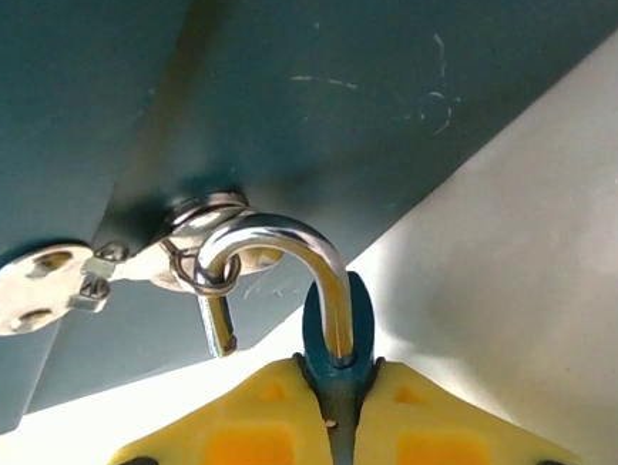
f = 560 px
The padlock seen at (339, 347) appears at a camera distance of 8.3 centimetres.
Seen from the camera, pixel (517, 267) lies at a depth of 8.7 centimetres.
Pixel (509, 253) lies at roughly 8.8 centimetres from the camera.
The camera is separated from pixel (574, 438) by 8.3 centimetres.
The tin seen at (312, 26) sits 5.2 centimetres from the camera.
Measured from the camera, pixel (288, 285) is 12.0 centimetres away.
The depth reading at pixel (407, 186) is 9.4 centimetres.
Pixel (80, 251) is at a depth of 6.7 centimetres.
